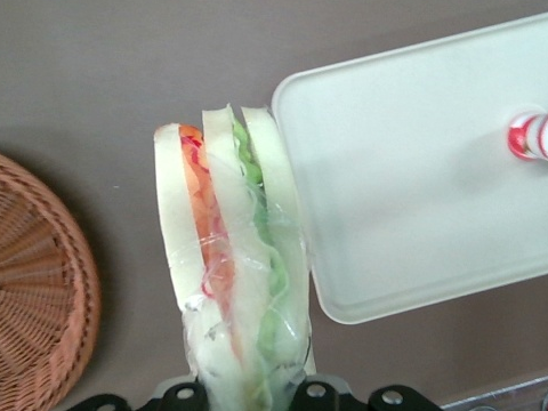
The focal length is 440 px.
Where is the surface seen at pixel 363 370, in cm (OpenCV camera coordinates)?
(9.8, 18.0, 48.7)

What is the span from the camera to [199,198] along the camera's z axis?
153 millimetres

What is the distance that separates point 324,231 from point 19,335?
326 millimetres

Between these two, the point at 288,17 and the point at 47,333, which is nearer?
the point at 288,17

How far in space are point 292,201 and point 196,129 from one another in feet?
0.164

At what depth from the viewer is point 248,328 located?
0.126m

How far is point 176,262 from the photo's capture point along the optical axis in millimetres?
144

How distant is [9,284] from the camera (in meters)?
0.445

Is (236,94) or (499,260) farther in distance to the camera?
(499,260)

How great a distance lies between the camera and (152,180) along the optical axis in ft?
1.468

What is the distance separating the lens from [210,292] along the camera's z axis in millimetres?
134

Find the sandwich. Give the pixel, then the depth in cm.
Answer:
(234, 279), 13.4 cm

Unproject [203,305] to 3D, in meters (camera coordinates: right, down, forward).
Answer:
(-0.021, 0.030, 0.133)

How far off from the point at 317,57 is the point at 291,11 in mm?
50

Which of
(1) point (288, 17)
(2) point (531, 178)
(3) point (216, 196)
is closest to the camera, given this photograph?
(3) point (216, 196)

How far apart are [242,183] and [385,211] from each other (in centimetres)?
32.6

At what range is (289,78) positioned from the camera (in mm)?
427

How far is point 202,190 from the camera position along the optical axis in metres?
0.155
